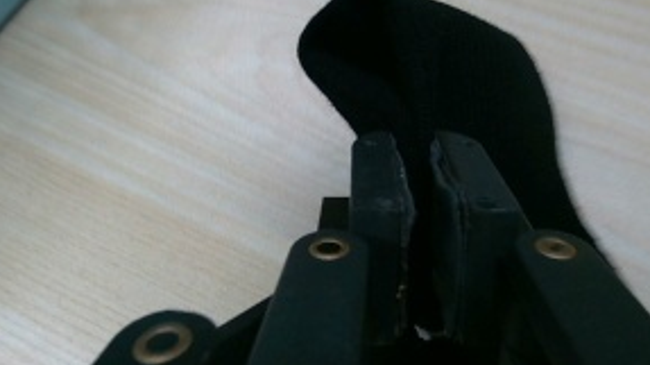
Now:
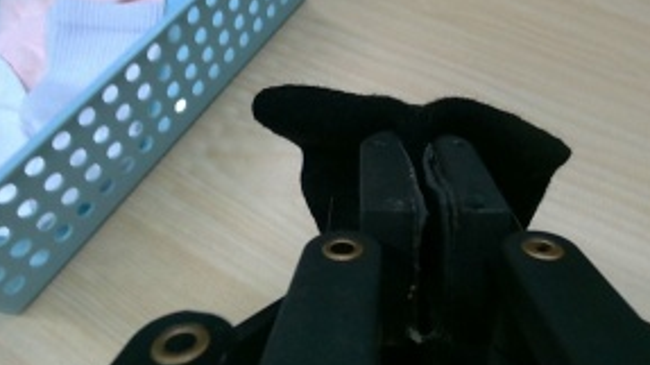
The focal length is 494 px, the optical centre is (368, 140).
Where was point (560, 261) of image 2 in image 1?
on the gripper
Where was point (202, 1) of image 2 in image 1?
out of view
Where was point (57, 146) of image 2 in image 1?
out of view
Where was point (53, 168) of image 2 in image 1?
out of view
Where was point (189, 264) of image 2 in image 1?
[51, 176]
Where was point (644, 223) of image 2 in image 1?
out of view
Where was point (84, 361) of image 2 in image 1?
out of view
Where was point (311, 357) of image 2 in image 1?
on the gripper
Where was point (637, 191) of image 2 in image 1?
out of view
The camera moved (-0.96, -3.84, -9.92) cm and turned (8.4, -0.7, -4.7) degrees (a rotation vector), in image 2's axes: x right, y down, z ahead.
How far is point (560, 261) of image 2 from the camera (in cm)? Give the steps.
Same point in image 1: it moves with the camera, so can't triangulate
Depth ≈ 6.8 cm
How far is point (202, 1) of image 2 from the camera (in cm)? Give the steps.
Same point in image 1: out of view, so can't triangulate
Depth ≈ 25.7 cm
